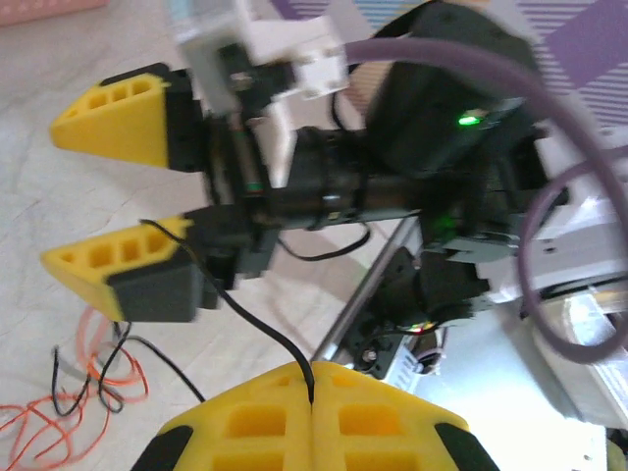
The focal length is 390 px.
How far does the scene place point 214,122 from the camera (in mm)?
188

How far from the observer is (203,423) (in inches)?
2.55

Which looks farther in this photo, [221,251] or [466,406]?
[466,406]

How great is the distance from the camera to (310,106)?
0.579 m

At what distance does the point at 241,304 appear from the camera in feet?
1.280

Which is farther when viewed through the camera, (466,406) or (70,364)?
(466,406)

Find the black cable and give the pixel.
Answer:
(246,314)

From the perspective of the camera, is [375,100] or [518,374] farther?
[518,374]

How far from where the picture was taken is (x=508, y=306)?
70.7cm

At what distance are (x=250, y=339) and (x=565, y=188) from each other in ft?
0.955

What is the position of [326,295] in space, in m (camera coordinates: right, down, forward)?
(0.021, 0.070, 0.459)

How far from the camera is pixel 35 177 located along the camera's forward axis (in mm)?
320

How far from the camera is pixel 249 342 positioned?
1.244ft

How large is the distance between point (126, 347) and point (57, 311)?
0.192 ft

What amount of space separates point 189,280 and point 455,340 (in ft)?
1.717

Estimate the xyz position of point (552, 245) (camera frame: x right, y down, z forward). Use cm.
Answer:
(22.1, 0.8, 34.6)

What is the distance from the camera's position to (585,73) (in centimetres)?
53.0

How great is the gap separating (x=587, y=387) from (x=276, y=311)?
60.1 cm
